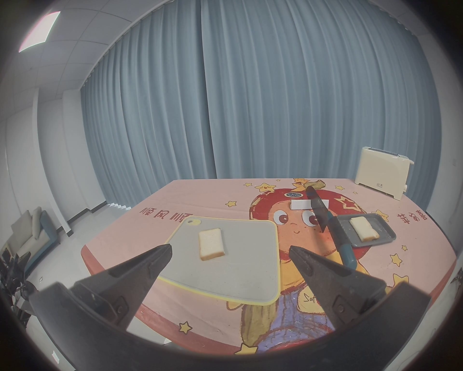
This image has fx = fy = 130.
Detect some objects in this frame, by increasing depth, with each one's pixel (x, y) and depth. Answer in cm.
grey cutting board: [248, 272], 19.0 cm
white bread slice: [211, 246], 24.2 cm

